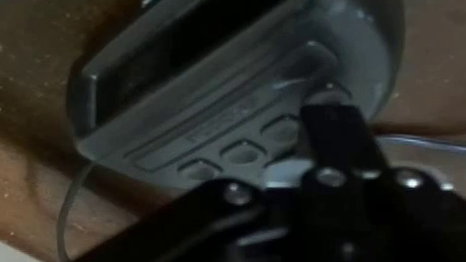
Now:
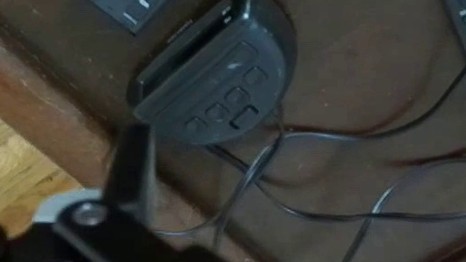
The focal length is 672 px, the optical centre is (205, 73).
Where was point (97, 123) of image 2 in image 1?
out of view
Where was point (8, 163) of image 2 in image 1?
out of view
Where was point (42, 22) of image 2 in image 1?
out of view
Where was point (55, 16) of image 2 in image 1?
out of view
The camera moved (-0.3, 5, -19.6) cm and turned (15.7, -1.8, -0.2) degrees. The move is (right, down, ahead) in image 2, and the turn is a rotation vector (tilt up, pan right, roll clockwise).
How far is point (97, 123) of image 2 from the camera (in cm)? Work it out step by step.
Same point in image 1: out of view, so can't triangulate
Depth ≈ 42.3 cm
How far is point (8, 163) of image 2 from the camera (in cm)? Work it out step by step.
Same point in image 1: out of view, so can't triangulate
Depth ≈ 135.2 cm
